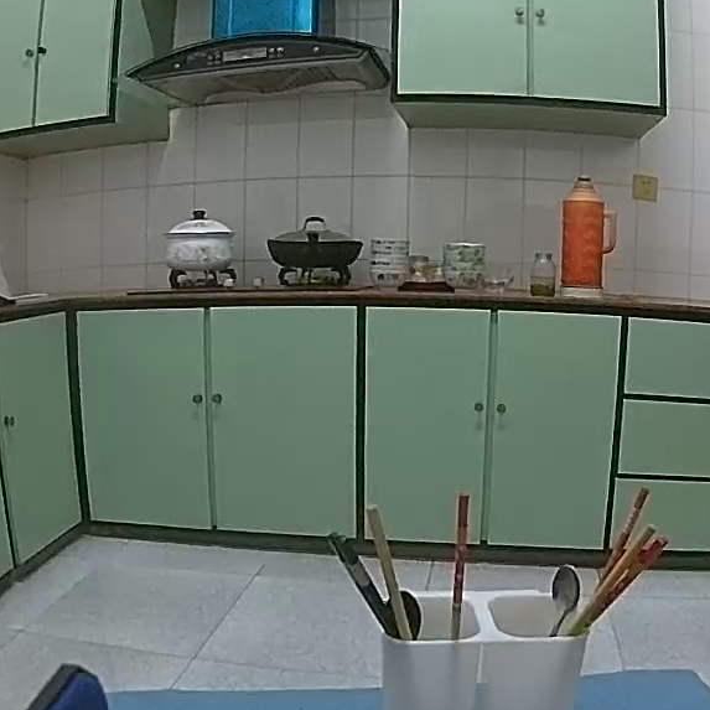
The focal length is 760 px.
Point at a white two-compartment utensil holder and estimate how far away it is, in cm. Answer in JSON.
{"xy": [508, 683], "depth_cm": 52.6}
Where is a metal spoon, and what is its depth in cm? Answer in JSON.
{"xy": [563, 578], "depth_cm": 56.7}
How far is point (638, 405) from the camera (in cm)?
205.5
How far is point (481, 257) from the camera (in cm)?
212.0
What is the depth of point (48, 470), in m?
2.09
